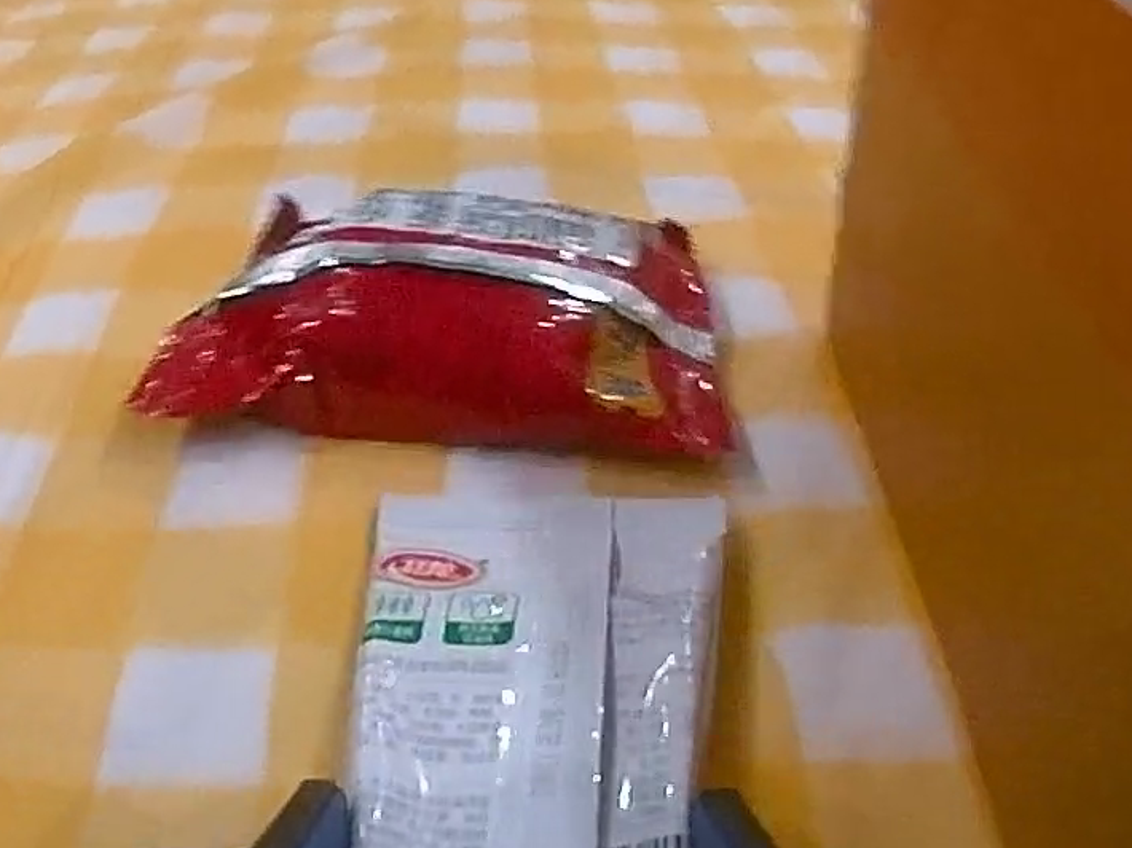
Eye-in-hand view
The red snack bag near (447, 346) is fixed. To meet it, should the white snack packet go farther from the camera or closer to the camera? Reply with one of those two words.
farther
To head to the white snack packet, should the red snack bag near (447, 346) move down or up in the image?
down
